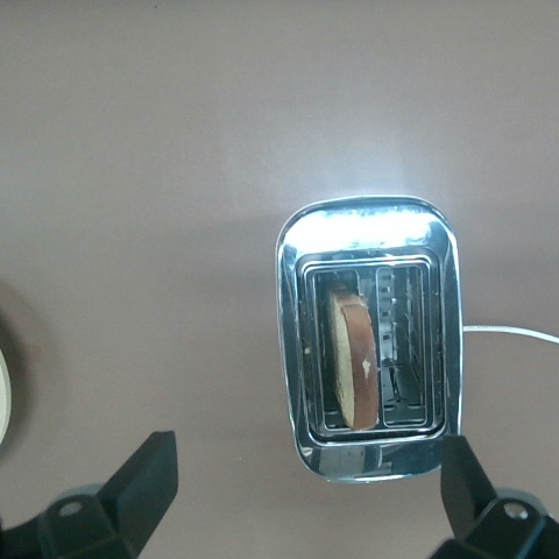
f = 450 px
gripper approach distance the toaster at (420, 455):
21.9 centimeters
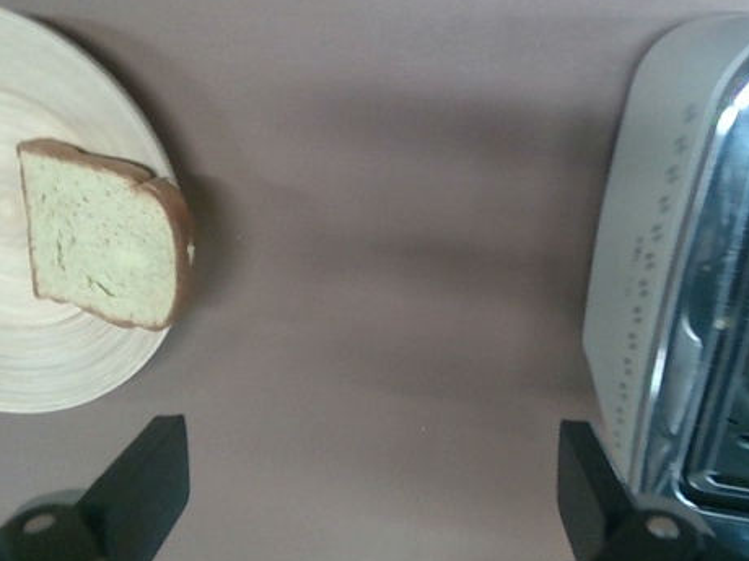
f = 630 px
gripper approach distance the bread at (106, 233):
26.0 centimeters
